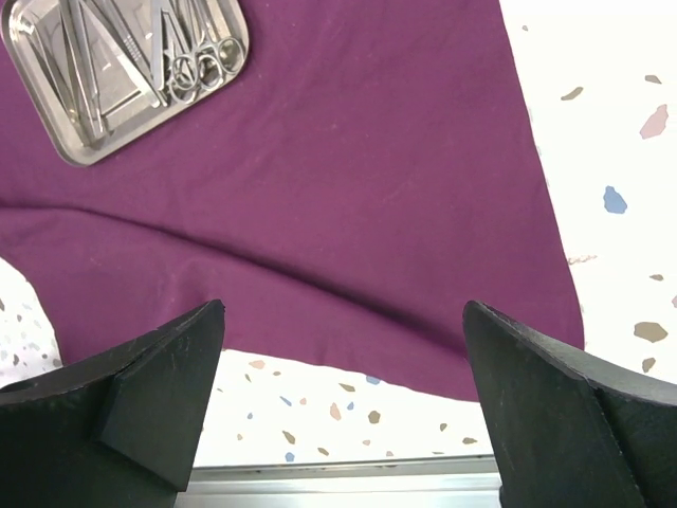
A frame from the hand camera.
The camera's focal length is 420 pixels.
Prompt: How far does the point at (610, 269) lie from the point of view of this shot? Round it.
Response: 11 in

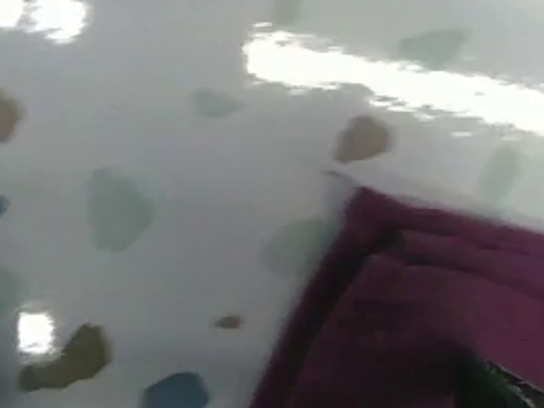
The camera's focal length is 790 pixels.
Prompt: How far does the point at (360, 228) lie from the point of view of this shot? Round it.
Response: 6 in

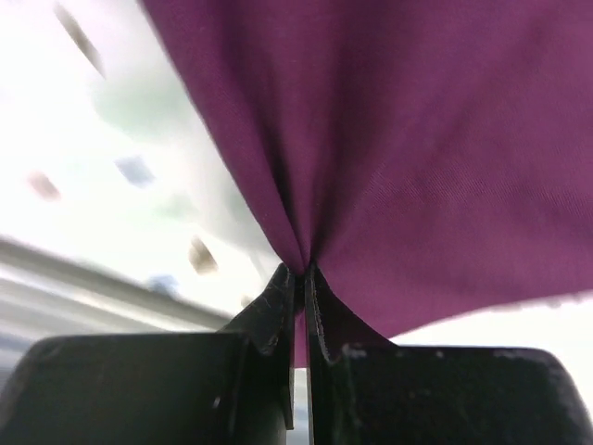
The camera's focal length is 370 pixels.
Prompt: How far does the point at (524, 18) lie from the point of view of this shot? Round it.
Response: 4 in

